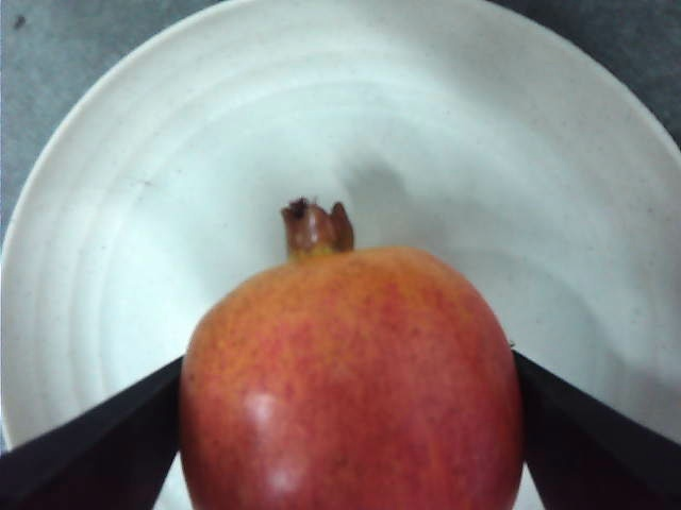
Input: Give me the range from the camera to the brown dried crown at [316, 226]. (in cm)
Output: 10.4 cm
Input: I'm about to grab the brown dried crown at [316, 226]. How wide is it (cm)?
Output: 1.5 cm
